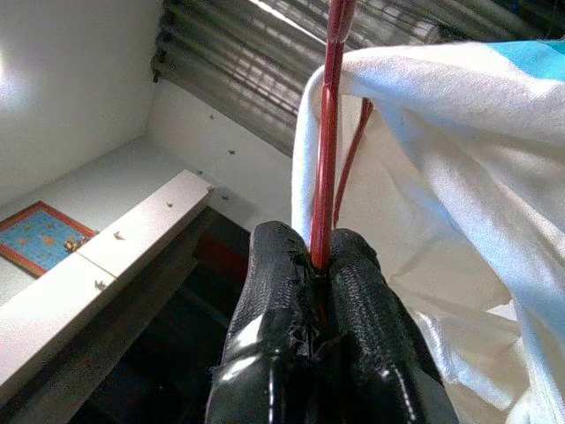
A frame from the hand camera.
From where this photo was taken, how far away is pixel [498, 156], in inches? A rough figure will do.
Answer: 5 inches
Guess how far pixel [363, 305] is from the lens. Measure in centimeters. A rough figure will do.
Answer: 6 centimeters
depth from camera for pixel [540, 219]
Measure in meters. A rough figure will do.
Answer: 0.12 meters
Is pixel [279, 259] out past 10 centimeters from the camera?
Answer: no
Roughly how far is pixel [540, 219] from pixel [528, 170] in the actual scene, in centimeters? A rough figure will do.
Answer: 2 centimeters
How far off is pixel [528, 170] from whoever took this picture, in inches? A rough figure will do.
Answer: 5 inches
